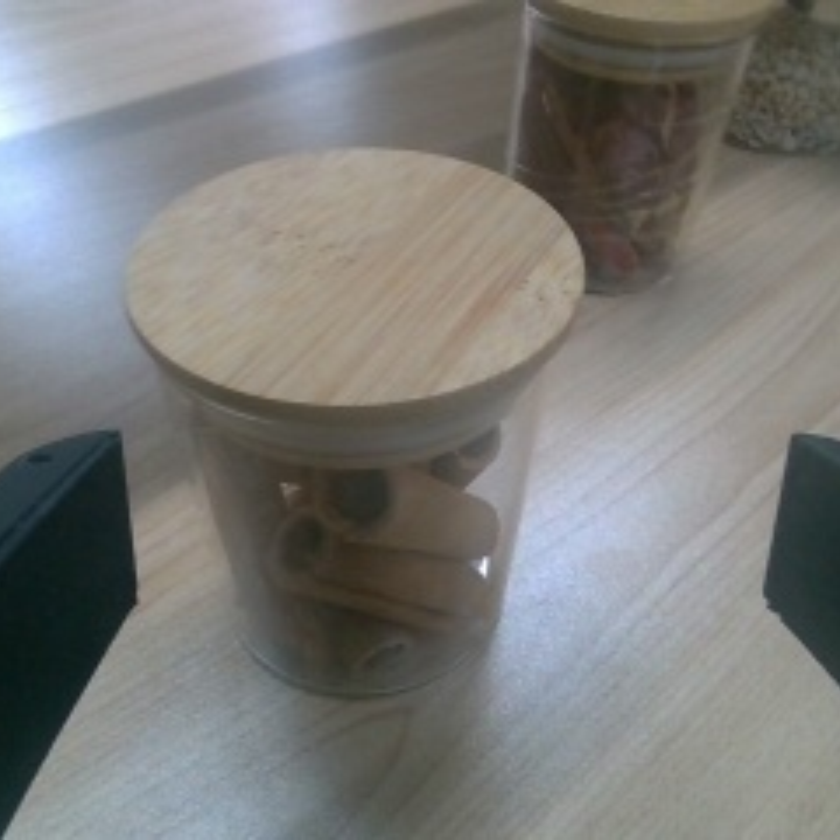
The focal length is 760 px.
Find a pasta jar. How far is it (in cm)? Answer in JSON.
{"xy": [355, 278], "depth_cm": 10.9}
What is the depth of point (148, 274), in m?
0.110
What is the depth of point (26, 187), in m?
0.298
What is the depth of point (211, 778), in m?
0.142
